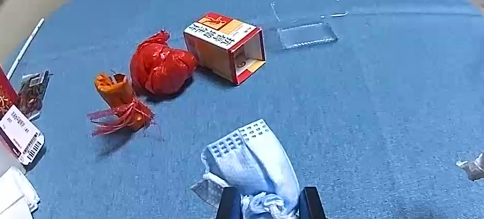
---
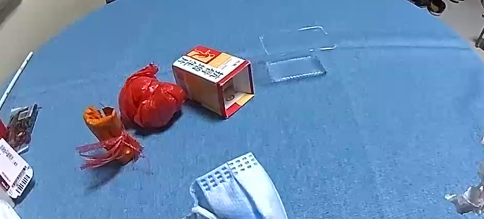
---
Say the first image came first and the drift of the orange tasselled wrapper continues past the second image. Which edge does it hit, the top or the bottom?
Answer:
the bottom
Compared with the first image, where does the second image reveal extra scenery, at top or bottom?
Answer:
top
